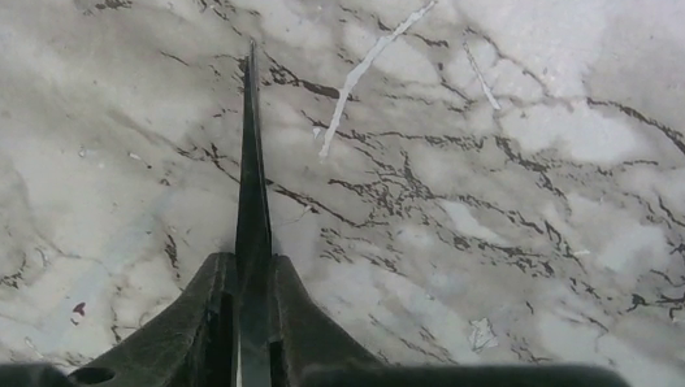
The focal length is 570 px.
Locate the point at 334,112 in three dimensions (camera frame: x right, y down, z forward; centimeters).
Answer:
(-0.2, -1.9, 13.4)

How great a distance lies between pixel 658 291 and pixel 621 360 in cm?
2.4

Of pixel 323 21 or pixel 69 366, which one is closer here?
pixel 323 21

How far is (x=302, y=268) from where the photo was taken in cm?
15.2

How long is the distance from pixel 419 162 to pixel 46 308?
0.110m

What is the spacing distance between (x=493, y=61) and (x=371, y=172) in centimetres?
3.8

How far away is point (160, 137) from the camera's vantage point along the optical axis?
133 millimetres

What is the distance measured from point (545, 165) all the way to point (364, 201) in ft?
0.147

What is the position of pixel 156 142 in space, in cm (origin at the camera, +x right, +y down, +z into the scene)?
(-4.5, -1.3, 13.3)

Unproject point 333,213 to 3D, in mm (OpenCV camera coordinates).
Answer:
(-3, 5, 146)

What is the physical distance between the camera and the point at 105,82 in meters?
0.126

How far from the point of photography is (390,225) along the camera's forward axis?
0.487 ft

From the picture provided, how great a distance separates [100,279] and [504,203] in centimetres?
10.9

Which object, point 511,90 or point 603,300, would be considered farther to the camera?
point 603,300

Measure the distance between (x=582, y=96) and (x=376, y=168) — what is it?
50mm

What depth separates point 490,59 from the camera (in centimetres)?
13.3

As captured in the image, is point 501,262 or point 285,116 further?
point 501,262

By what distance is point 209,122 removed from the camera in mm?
132

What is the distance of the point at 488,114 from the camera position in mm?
138

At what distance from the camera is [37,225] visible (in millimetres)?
139

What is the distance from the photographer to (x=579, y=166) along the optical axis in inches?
5.75
